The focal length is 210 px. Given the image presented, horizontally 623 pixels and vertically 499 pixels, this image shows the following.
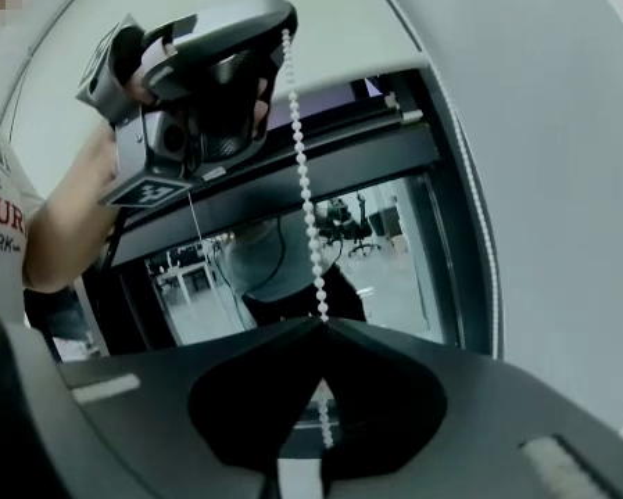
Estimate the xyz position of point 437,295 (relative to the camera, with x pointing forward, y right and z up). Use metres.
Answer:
(0.463, 0.306, -0.122)

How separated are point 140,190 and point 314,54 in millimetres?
284

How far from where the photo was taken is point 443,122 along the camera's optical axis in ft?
0.733

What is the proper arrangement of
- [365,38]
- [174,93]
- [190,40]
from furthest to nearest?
[365,38] → [174,93] → [190,40]

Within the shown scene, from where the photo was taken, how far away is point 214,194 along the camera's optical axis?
33.0cm

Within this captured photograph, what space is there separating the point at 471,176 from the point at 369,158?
14.7cm

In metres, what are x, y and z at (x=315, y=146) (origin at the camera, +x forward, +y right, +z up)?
(0.289, 0.005, 0.155)

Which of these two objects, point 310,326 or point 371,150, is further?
point 371,150

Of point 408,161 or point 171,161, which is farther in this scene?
point 408,161

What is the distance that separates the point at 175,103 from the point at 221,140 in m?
0.045

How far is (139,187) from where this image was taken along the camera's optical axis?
121mm

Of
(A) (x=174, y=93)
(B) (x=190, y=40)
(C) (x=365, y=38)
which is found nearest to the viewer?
(B) (x=190, y=40)

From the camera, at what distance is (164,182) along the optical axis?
128 mm

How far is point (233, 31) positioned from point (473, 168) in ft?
1.019

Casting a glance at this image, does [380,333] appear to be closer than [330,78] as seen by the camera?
Yes

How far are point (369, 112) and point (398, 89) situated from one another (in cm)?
6.3

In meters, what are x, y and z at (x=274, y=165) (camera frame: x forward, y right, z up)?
(0.304, -0.060, 0.129)

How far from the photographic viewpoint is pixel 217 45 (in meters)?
0.089

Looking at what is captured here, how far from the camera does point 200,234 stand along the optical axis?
0.354 m

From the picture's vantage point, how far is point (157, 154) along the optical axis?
109mm

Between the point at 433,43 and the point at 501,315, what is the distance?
0.413 metres

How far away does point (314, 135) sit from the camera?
0.285 meters

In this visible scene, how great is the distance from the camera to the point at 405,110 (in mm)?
253
